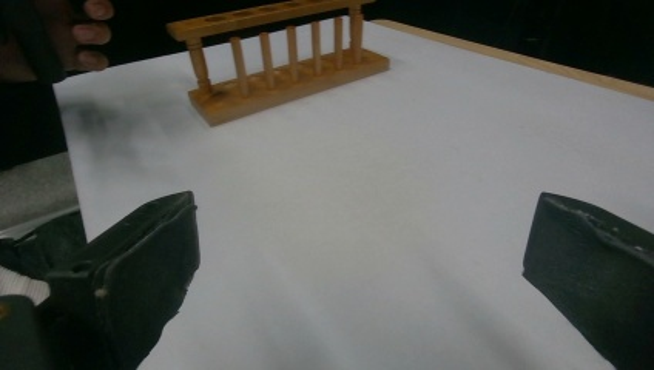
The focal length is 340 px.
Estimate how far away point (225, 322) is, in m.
0.173
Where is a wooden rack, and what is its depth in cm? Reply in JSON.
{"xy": [225, 100], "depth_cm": 34.5}
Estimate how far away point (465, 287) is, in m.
0.183
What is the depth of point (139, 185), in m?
0.265
